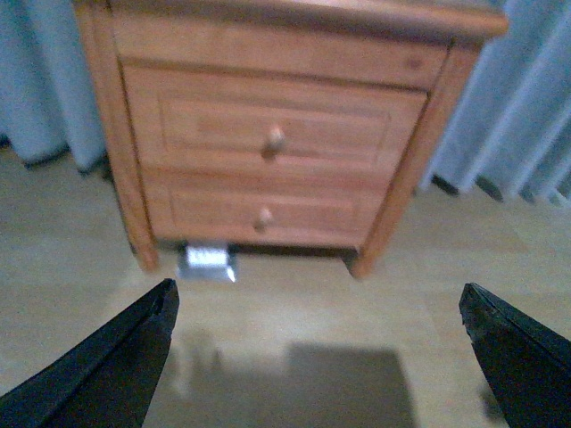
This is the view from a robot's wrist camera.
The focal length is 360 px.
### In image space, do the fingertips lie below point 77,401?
No.

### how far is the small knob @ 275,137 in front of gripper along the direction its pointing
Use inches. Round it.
That'd be 15 in.

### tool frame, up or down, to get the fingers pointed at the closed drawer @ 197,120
It's down.

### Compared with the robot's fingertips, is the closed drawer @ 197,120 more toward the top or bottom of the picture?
The closed drawer @ 197,120 is closer to the top edge than the robot's fingertips.

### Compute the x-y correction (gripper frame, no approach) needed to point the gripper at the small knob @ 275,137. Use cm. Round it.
Go 2 cm left and 7 cm down.

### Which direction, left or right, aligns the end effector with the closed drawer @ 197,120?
Left, as far as I can tell.

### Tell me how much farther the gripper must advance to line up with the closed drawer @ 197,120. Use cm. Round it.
38 cm or so.

